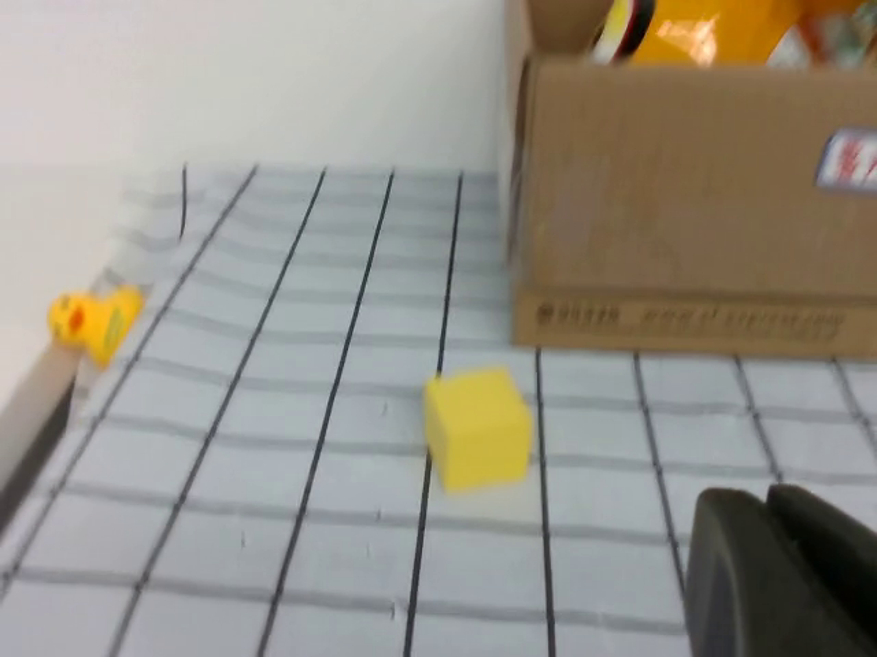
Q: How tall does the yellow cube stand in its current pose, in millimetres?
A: 36
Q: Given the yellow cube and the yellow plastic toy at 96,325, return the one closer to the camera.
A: yellow cube
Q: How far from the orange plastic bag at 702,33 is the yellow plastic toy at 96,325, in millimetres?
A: 340
